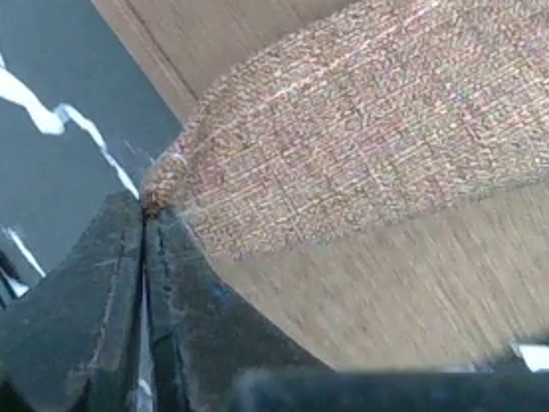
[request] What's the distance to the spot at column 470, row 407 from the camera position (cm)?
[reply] 3.5 centimeters
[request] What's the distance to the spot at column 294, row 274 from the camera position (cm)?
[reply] 31.1 centimeters
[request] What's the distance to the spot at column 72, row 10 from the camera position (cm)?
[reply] 27.2 centimeters
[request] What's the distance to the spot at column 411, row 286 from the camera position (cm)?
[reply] 31.3 centimeters
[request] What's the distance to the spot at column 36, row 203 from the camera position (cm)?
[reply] 30.1 centimeters
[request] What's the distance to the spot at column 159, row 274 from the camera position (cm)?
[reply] 10.8 centimeters
